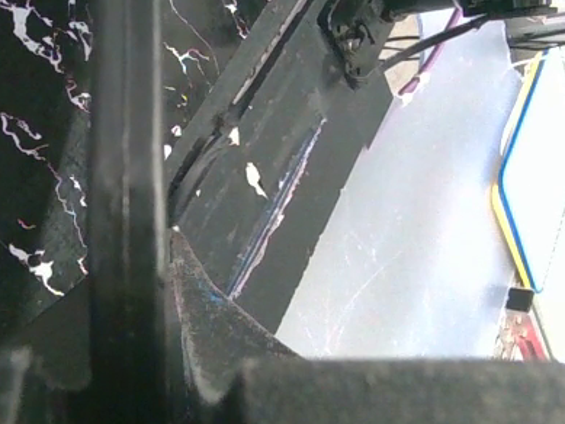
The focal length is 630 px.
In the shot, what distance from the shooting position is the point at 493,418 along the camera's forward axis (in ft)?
0.12

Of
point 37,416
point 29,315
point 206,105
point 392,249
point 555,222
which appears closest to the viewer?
point 37,416

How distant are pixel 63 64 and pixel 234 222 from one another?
0.504 feet

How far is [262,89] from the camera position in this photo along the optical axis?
406 mm

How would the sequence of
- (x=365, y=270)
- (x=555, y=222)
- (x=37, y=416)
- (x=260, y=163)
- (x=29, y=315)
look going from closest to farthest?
(x=37, y=416)
(x=29, y=315)
(x=260, y=163)
(x=365, y=270)
(x=555, y=222)

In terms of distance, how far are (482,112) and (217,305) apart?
700mm

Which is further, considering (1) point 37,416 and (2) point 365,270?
(2) point 365,270

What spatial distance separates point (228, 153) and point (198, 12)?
0.09 m

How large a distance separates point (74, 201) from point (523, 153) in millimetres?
674

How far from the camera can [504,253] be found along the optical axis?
0.82 m

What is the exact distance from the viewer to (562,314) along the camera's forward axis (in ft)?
3.23

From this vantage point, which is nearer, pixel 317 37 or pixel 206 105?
pixel 206 105

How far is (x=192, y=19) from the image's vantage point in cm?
34.5

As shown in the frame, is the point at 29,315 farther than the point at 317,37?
No

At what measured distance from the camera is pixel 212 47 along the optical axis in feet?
1.18

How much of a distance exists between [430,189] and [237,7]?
1.043ft

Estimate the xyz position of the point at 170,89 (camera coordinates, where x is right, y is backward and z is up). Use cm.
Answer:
(-6.1, -33.3, 6.6)

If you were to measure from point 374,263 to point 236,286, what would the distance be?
0.18 meters

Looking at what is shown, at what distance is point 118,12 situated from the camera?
55mm

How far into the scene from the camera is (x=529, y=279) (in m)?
0.87

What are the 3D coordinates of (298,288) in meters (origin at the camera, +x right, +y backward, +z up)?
(0.009, -0.444, -0.052)

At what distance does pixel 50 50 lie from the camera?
26.7cm

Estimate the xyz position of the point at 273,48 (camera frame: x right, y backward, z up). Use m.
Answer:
(-0.006, -0.413, 0.107)
